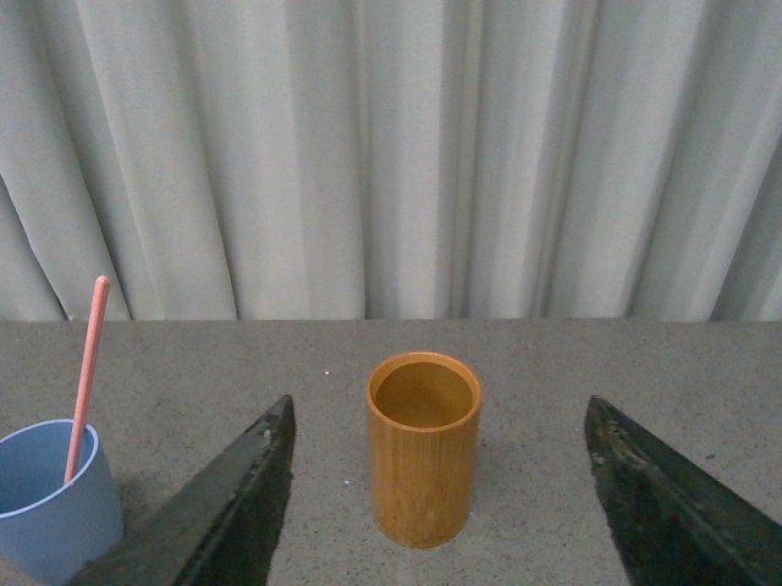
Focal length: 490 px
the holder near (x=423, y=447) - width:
7cm
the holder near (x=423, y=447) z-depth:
31cm
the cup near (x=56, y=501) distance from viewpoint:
29cm
